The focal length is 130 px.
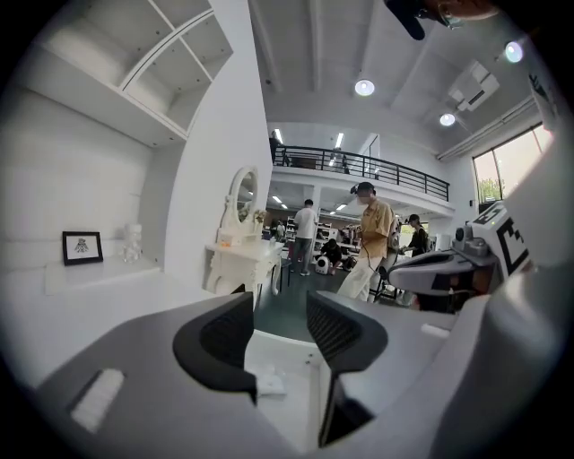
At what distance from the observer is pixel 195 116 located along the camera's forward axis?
38.4 cm

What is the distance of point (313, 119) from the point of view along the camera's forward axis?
4051 millimetres

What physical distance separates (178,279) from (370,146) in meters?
6.543

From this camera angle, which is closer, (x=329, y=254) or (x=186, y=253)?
(x=186, y=253)

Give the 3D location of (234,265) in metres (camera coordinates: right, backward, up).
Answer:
(-0.352, -0.937, -0.289)

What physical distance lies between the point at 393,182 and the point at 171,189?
5.592 m

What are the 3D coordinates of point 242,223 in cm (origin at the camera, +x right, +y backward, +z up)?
(-43.4, -143.1, 3.0)

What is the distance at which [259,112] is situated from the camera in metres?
1.350

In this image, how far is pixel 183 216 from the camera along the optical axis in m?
0.702

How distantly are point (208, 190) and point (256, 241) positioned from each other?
33.71 inches

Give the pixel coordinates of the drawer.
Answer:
[292, 355]

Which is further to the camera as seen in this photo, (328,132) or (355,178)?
(328,132)

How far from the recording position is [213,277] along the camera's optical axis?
0.963 metres

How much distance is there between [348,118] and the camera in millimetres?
3777

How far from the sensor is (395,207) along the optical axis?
4627mm

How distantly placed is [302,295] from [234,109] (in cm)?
248.3

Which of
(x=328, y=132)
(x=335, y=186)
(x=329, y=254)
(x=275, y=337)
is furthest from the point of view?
(x=328, y=132)

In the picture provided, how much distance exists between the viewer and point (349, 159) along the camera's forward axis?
3996mm
